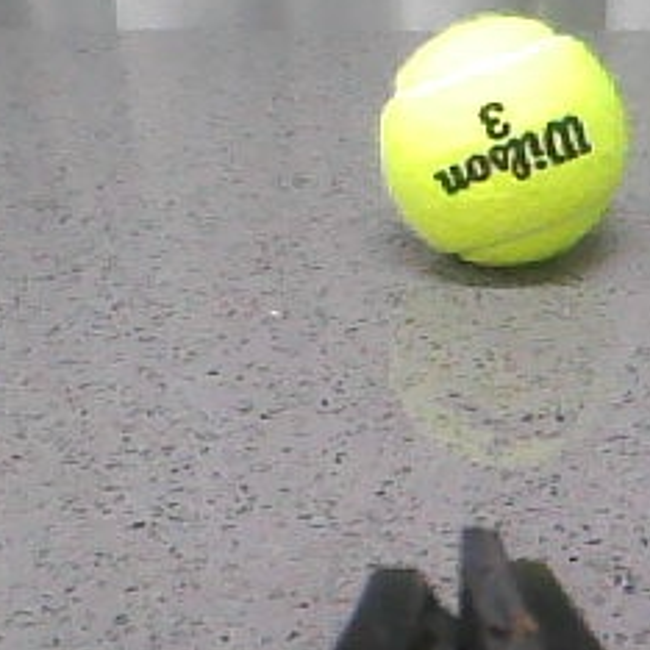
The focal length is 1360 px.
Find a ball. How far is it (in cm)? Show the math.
Pixel: (504, 143)
Endpoints: (379, 140), (629, 140)
Size in pixels = 629 - 379 = 250 px
Actual size ≈ 7.0 cm
Distance = focal length × actual size / size in pixels = 1360 × 7.0 / 250 = 38.1 cm
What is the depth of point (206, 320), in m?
0.373
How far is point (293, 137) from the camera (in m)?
0.523
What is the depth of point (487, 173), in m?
0.366
